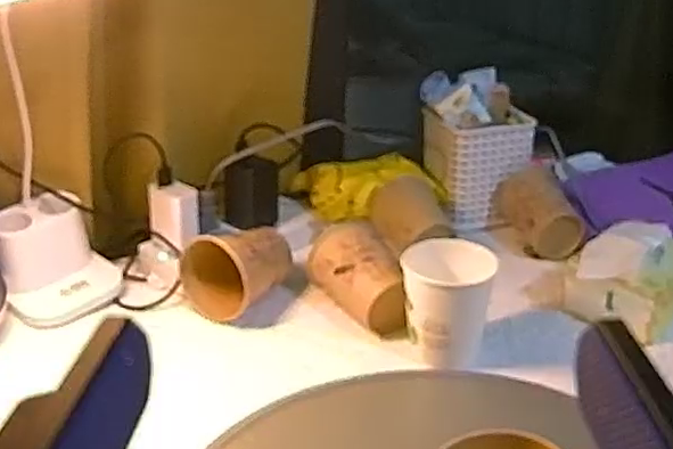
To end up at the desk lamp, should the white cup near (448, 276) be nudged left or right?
Left
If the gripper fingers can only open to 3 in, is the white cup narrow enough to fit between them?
Yes
